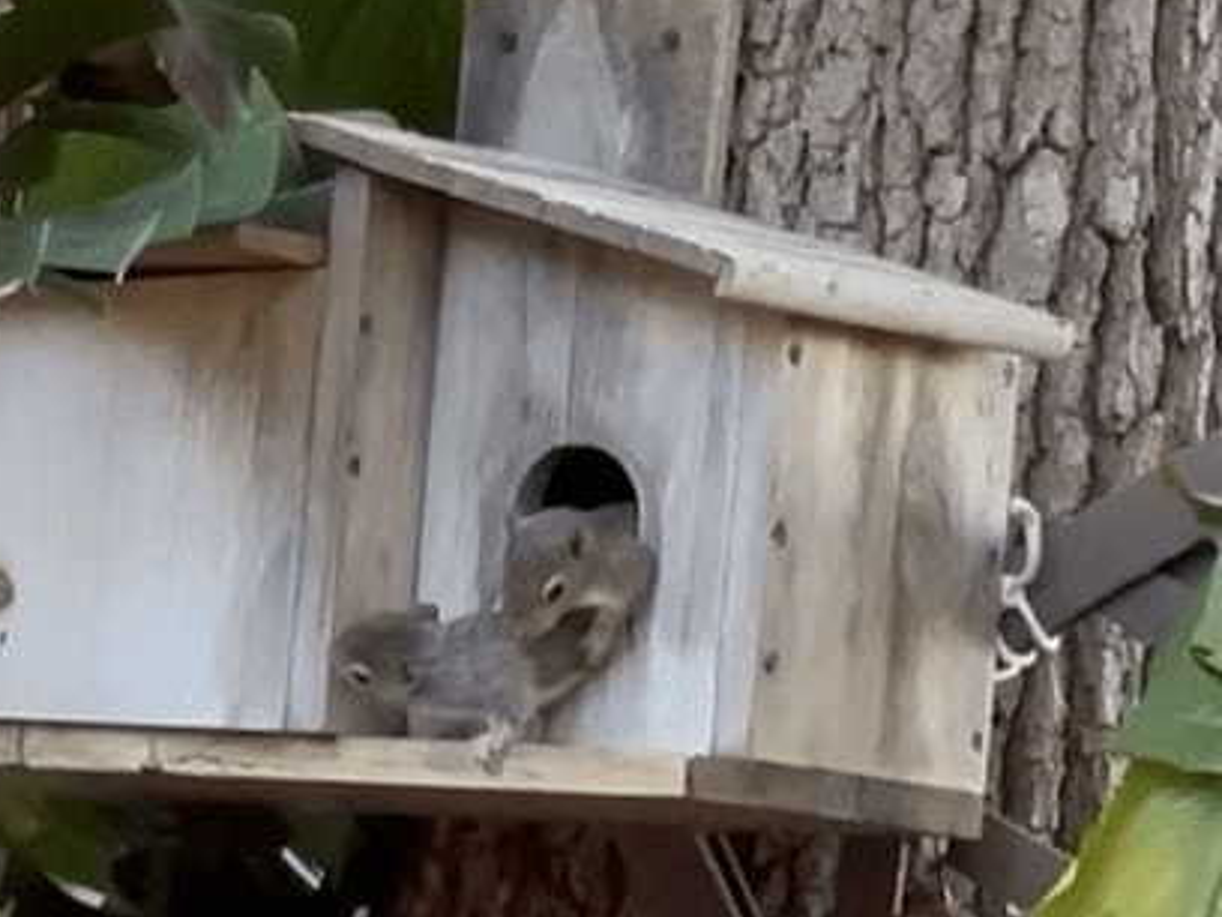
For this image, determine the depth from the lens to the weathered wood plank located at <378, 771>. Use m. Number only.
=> 2.575
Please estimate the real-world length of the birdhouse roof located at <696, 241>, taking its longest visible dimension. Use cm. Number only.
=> 35.2
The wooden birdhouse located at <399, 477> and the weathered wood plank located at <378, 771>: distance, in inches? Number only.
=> 6.0
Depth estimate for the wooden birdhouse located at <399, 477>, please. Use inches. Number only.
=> 104.6
